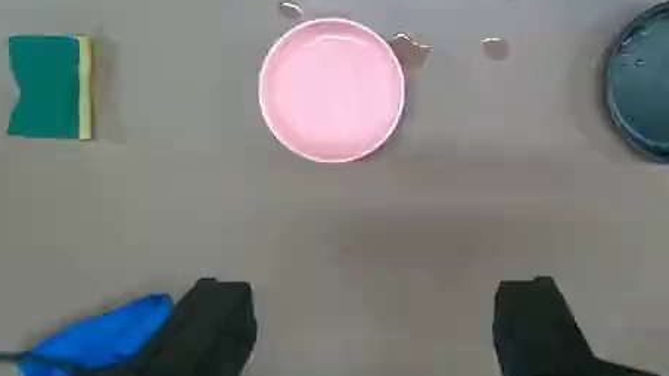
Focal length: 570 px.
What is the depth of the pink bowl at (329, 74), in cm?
54.2
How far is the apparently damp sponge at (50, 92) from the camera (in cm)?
55.9
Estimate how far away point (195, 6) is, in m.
0.571
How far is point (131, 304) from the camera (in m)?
0.602
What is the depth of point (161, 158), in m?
0.589
